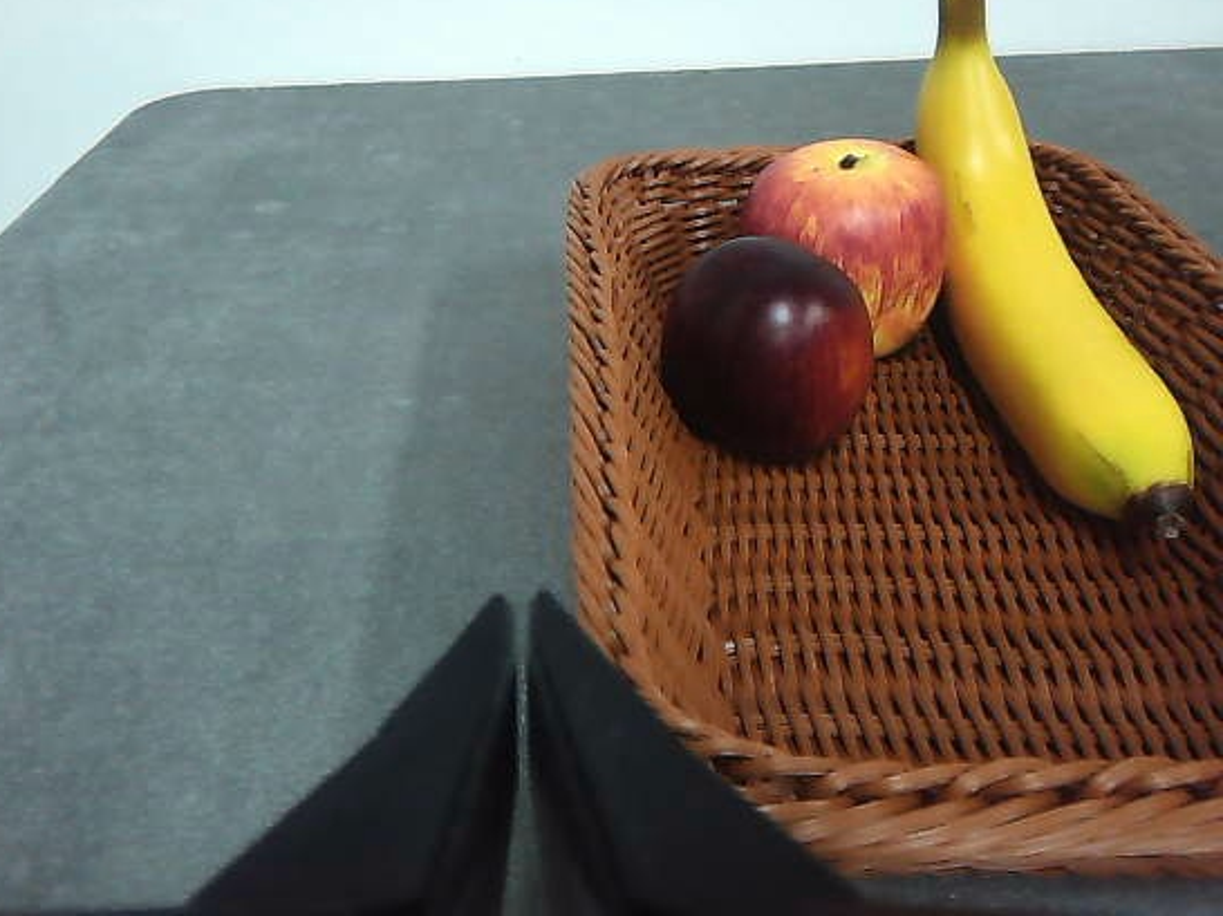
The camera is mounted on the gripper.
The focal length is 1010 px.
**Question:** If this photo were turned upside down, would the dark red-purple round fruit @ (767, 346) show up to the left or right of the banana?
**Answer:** Right.

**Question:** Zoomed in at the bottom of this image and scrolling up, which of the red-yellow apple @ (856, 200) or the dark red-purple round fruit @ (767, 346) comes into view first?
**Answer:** The dark red-purple round fruit.

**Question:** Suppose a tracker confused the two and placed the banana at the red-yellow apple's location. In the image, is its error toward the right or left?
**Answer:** Left.

